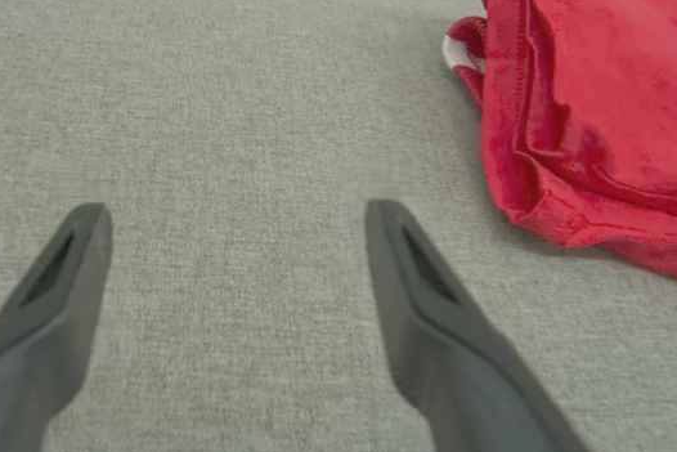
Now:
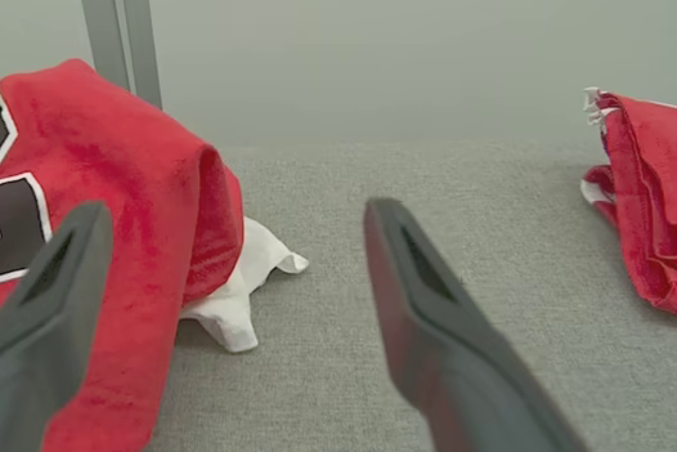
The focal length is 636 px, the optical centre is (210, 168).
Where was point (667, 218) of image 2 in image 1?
[553, 94]
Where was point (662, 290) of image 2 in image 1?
[528, 199]
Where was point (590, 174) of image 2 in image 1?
[456, 29]
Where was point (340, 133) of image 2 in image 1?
out of view
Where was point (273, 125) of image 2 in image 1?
out of view
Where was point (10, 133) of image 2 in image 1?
out of view
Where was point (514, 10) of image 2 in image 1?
out of view
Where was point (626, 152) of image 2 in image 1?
out of view
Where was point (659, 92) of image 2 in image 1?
out of view
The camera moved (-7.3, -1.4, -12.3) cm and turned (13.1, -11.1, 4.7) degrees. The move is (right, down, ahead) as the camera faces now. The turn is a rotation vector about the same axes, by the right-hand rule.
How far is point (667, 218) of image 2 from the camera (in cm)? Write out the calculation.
Same point in image 1: (553, 94)
Lens distortion: too large to triangulate
Estimated depth ≈ 30.2 cm
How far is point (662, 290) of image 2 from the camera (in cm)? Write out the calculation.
Same point in image 1: (528, 199)
Lens distortion: too large to triangulate
Estimated depth ≈ 30.0 cm
